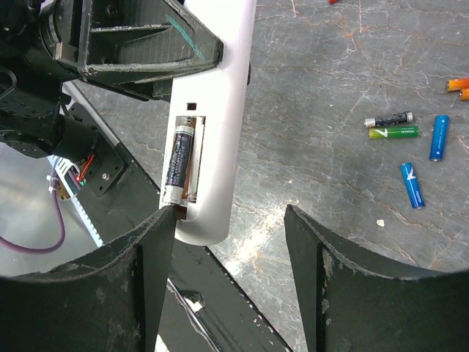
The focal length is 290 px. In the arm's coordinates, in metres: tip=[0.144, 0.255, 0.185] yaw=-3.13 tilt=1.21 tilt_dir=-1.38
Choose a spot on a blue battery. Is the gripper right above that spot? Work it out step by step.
Blue battery: at (409, 176)
Going straight down, the gripper lands at: (228, 211)
Gap right in the picture ≈ 0.106 m
Gap up in the picture ≈ 0.048 m
Picture right, in the arm's axes = (cos(yaw), sin(yaw)) = (cos(-3.13), sin(-3.13)) = (-1.000, -0.012)
Picture up, in the arm's axes = (-sin(yaw), cos(yaw)) = (0.012, -1.000)
Move = gap right · picture right + gap up · picture up = 0.106 · (-1.000, -0.012) + 0.048 · (0.012, -1.000) = (-0.105, -0.049) m
New position = tip + move = (0.144, 0.255) + (-0.105, -0.049) = (0.039, 0.206) m
Distance to move = √((-0.105)² + (-0.049)²) = 0.116 m
Lined up (within 0.02 m)? 0.116 ≥ 0.02, so no
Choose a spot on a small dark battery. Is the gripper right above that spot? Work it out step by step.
Small dark battery: at (403, 117)
Going straight down, the gripper lands at: (228, 211)
Gap right in the picture ≈ 0.110 m
Gap up in the picture ≈ 0.107 m
Picture right, in the arm's axes = (cos(yaw), sin(yaw)) = (cos(-3.13), sin(-3.13)) = (-1.000, -0.012)
Picture up, in the arm's axes = (-sin(yaw), cos(yaw)) = (0.012, -1.000)
Move = gap right · picture right + gap up · picture up = 0.110 · (-1.000, -0.012) + 0.107 · (0.012, -1.000) = (-0.109, -0.108) m
New position = tip + move = (0.144, 0.255) + (-0.109, -0.108) = (0.035, 0.147) m
Distance to move = √((-0.109)² + (-0.108)²) = 0.153 m
Lined up (within 0.02 m)? 0.153 ≥ 0.02, so no
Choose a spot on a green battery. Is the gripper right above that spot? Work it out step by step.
Green battery: at (411, 131)
Going straight down, the gripper lands at: (228, 211)
Gap right in the picture ≈ 0.114 m
Gap up in the picture ≈ 0.091 m
Picture right, in the arm's axes = (cos(yaw), sin(yaw)) = (cos(-3.13), sin(-3.13)) = (-1.000, -0.012)
Picture up, in the arm's axes = (-sin(yaw), cos(yaw)) = (0.012, -1.000)
Move = gap right · picture right + gap up · picture up = 0.114 · (-1.000, -0.012) + 0.091 · (0.012, -1.000) = (-0.113, -0.092) m
New position = tip + move = (0.144, 0.255) + (-0.113, -0.092) = (0.031, 0.163) m
Distance to move = √((-0.113)² + (-0.092)²) = 0.146 m
Lined up (within 0.02 m)? 0.146 ≥ 0.02, so no
